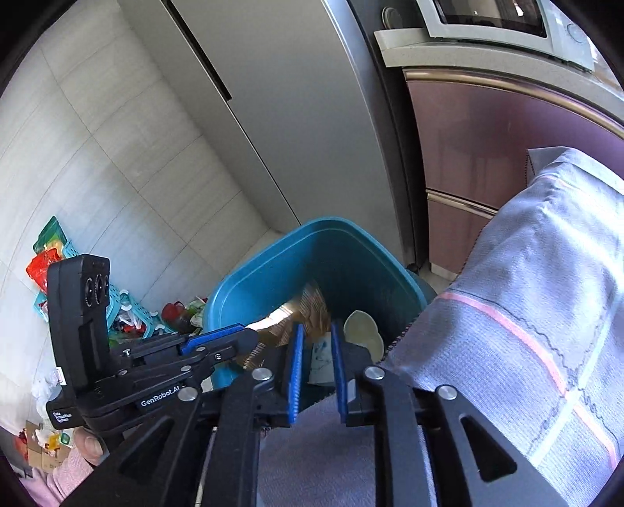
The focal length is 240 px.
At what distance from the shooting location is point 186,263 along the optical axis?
1200mm

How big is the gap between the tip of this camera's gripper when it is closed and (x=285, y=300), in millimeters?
200

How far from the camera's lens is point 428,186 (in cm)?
54.5

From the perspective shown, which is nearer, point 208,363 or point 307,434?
point 307,434

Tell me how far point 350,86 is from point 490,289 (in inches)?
17.19

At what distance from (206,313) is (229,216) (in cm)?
113.0

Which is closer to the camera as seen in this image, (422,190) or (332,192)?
(422,190)

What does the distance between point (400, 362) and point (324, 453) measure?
0.06m

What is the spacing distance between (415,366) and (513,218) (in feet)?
0.41

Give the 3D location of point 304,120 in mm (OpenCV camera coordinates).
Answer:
(-22, -370, 510)

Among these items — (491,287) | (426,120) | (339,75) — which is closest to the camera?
(491,287)

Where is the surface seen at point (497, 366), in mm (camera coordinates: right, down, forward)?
(80, 42, 75)

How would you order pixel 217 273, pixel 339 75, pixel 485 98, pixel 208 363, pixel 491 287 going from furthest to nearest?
pixel 217 273
pixel 339 75
pixel 485 98
pixel 208 363
pixel 491 287

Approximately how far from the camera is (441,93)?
316 mm

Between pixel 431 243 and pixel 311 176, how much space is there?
437mm

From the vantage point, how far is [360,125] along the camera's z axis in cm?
42.2

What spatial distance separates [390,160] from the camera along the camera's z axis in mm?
482

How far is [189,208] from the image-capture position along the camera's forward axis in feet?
3.58

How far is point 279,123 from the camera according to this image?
573 mm

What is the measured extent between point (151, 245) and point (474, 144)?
1341mm

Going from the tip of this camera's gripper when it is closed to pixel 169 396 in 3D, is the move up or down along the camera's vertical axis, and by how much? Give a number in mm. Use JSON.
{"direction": "down", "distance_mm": 30}

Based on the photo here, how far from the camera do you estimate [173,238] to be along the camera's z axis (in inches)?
43.16

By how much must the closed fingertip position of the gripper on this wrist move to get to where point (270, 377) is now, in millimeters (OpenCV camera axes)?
(-16, 2, -50)

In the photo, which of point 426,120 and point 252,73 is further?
point 252,73

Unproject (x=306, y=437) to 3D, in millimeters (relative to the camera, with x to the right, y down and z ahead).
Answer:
(-4, 85, 100)

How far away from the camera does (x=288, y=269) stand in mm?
296

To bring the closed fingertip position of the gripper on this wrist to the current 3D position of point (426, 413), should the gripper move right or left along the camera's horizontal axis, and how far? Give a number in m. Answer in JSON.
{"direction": "right", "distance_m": 0.038}
